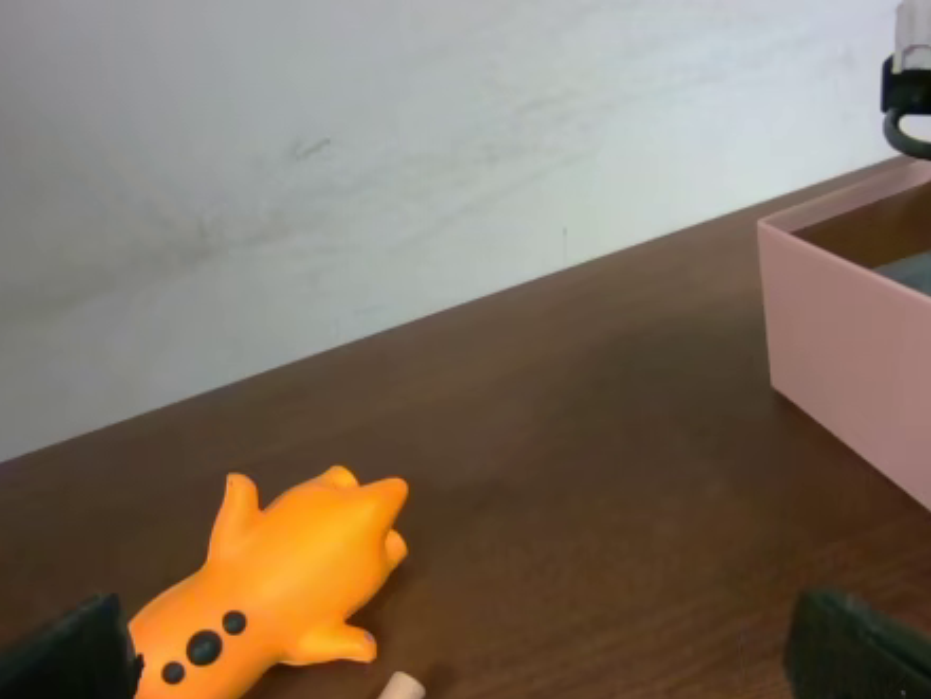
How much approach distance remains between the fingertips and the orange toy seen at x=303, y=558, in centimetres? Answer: The orange toy seen at x=303, y=558 is 17 cm ahead.
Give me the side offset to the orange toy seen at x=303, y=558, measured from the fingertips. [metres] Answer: Close to 0.07 m left.
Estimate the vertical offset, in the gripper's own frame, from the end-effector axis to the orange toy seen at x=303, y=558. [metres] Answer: Move the gripper 0.13 m down.
